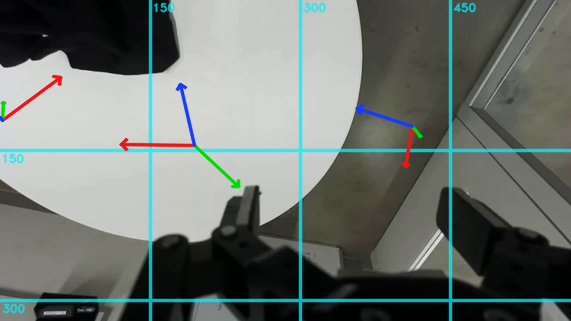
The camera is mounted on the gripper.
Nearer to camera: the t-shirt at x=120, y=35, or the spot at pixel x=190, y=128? t-shirt at x=120, y=35
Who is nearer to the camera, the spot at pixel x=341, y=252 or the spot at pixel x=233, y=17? spot at pixel x=233, y=17
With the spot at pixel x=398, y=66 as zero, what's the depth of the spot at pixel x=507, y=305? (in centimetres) -125.7
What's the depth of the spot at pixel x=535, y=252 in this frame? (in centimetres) 10.9
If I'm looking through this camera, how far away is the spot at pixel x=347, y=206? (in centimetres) 175.8
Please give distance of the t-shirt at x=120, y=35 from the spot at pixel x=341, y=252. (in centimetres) 169.8
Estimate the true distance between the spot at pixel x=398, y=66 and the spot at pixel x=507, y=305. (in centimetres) 138.6
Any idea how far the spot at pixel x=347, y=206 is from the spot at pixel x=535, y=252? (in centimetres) 168.0
